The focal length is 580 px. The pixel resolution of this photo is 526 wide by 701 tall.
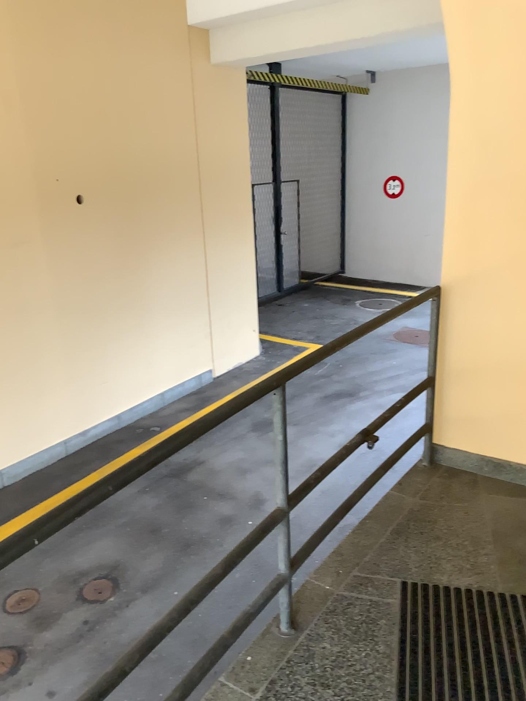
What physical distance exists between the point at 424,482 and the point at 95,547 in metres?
2.26

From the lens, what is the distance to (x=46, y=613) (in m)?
3.33

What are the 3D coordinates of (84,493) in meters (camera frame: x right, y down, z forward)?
(-0.35, 0.29, 1.14)

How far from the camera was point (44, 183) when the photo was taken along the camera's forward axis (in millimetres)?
4625

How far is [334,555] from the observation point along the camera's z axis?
2.36 m

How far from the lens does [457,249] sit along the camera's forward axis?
2695 mm

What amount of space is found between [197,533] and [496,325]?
7.93 ft

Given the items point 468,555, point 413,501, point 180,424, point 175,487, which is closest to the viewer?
point 180,424

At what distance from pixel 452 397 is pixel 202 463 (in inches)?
103

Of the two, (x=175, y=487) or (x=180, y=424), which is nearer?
(x=180, y=424)

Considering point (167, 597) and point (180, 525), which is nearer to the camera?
point (167, 597)

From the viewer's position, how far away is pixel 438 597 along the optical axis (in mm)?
2109

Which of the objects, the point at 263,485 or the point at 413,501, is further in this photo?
the point at 263,485

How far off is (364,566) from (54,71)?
4.28 m

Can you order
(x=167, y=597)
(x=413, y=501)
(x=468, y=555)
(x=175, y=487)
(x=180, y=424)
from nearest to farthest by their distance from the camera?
(x=180, y=424)
(x=468, y=555)
(x=413, y=501)
(x=167, y=597)
(x=175, y=487)

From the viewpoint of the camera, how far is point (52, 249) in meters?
4.78

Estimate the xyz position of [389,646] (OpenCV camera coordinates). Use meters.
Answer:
(0.42, 0.99, 1.91)

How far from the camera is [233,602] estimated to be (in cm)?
306

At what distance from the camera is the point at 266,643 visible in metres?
1.93

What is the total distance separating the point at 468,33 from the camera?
96.2 inches

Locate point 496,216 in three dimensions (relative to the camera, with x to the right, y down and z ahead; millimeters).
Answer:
(1042, -563, 2594)

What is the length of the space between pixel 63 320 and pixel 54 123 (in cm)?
159

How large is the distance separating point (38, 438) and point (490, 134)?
13.5 ft
